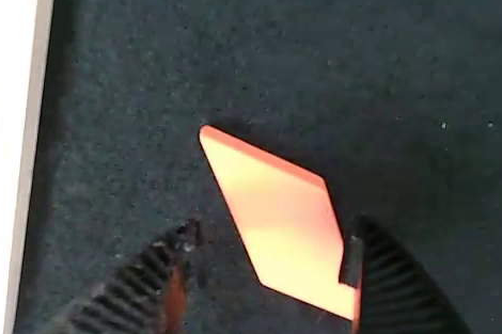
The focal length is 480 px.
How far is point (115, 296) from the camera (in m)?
0.101
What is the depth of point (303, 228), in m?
0.137
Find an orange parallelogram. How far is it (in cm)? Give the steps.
Location: (277, 200)
Opposite edges: (242, 237), (329, 200)
Size in the image = √((329 − 242)² + (237 − 200)²) = 95 px
Real size ≈ 2.7 cm
Depth = focal length × real size / size in the image = 480 × 2.7 / 95 = 13.6 cm
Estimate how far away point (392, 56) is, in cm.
11.8
